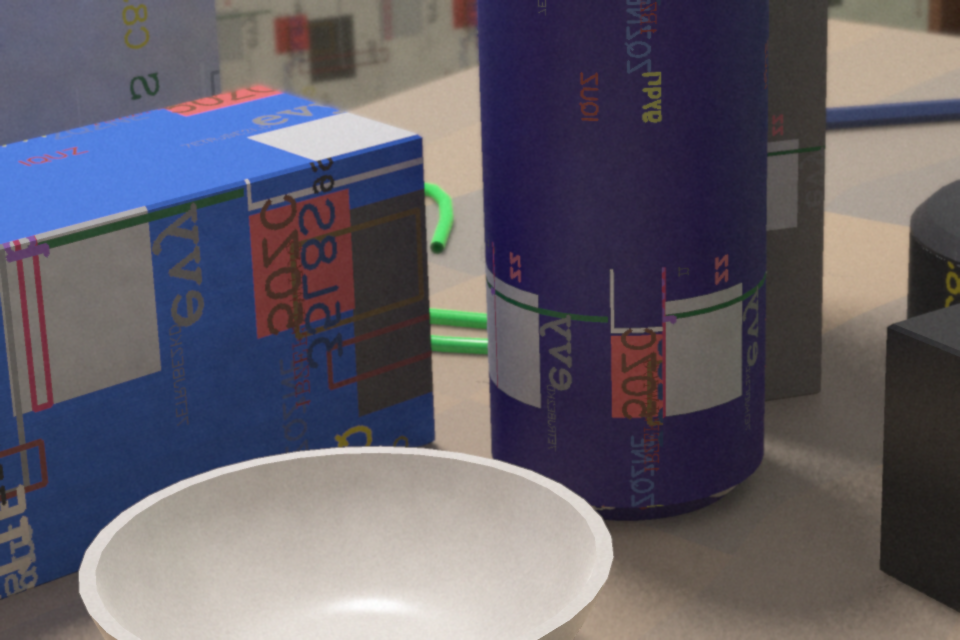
How far does the point at (830, 353) lie from the point of view of this shot? Measure in cm. Roughly is fine. Number only. -> 60
The point at (185, 62) closer than the point at (613, 119)? True or false? -> false
Tell me the distance from the viewpoint to the point at (80, 454). Measure in cm. Roughly is fine. Number only. -> 49
From this vantage point, how far off is the point at (756, 386)? Measure in cm. Roughly is fine. Number only. -> 52
What's the z-distance of the point at (546, 527) from the camera? Measure in cm. Roughly is fine. Number only. -> 46
i need the depth for the point at (194, 502)
Measure in cm. Roughly is fine. Number only. -> 47
Measure the straight-line distance from the point at (185, 62) to the point at (194, 502). Measure in cm. Roughly is fine. Number only. -> 17
